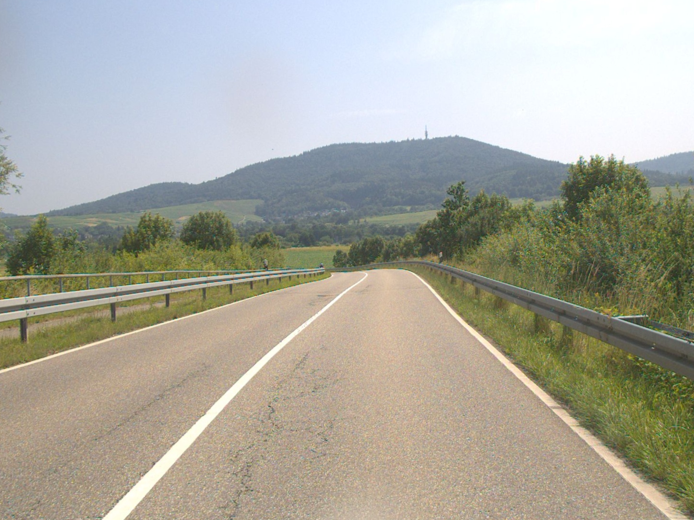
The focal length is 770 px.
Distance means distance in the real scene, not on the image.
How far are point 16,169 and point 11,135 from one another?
1347 millimetres

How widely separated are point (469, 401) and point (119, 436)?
3.12 metres

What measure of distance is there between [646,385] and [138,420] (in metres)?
4.63

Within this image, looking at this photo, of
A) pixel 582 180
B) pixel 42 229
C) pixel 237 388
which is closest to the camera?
pixel 237 388

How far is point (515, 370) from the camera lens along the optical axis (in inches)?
351

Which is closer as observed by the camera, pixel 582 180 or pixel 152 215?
pixel 582 180

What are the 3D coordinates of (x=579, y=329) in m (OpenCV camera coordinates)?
(3.12, 0.89, 10.22)

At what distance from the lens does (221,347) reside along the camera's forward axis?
1149 centimetres

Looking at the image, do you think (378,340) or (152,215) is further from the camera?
(152,215)

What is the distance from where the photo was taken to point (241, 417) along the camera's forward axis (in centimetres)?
671

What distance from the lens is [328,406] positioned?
7.11 meters

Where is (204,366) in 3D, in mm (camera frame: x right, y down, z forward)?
(-1723, 1234, 9504)

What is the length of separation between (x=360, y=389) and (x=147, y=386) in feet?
7.33

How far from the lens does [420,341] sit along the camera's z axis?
11625 millimetres

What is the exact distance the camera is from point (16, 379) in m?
8.87

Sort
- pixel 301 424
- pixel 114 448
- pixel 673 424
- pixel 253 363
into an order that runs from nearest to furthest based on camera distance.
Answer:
pixel 673 424
pixel 114 448
pixel 301 424
pixel 253 363

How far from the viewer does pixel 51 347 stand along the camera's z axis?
11.7 meters

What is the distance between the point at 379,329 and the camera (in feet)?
45.0

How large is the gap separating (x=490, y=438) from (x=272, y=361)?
178 inches

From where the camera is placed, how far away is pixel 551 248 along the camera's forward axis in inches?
890

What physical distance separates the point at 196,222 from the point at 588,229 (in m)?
46.3

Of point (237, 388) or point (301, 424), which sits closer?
point (301, 424)

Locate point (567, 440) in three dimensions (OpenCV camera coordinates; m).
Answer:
(1.70, 1.33, 5.90)
